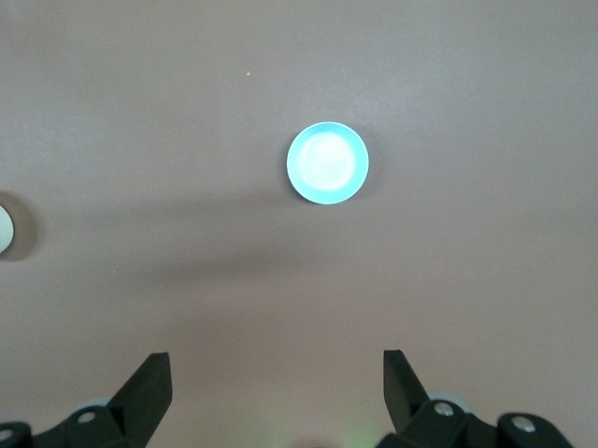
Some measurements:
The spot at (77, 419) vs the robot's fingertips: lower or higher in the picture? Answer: Lower
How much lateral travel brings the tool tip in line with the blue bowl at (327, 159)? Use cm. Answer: Right by 5.6 cm
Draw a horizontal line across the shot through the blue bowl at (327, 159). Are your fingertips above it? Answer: No
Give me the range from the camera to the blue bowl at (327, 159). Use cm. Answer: 57.2 cm
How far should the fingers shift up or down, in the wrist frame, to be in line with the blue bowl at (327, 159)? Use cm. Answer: Up by 11.6 cm
